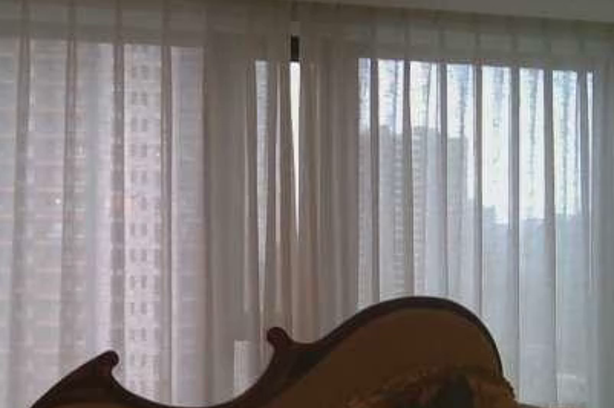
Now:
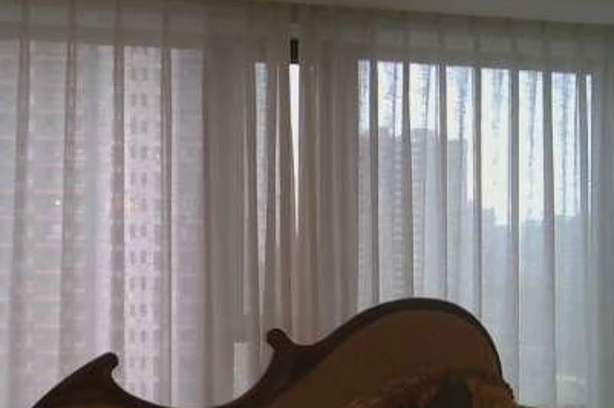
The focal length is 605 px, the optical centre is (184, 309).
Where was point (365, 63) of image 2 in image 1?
[365, 61]
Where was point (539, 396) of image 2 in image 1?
[540, 395]
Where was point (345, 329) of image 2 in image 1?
[345, 327]
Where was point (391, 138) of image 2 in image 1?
[391, 136]
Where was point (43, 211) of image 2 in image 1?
[43, 209]
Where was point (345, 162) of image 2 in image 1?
[345, 160]
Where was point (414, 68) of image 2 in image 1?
[414, 65]
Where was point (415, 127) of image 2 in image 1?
[416, 125]
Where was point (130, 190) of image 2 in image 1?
[131, 188]
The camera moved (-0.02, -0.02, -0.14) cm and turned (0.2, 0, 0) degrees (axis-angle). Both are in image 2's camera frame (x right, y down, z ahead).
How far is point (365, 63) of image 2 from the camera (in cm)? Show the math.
Match in image 1: (365, 61)
Lens distortion: small
Corrected for the turn = (365, 61) rotated by (-0.2, 0, 0) degrees = (365, 63)
Disparity in x = 365 - 365 = 0 px, too small to triangulate
Depth by eye ≈ 273.0 cm
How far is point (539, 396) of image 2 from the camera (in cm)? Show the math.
Match in image 1: (540, 395)
Lens distortion: small
Corrected for the turn = (540, 395) rotated by (-0.2, 0, 0) degrees = (540, 397)
Disparity in x = 540 - 539 = 1 px, too small to triangulate
Depth by eye ≈ 279.9 cm
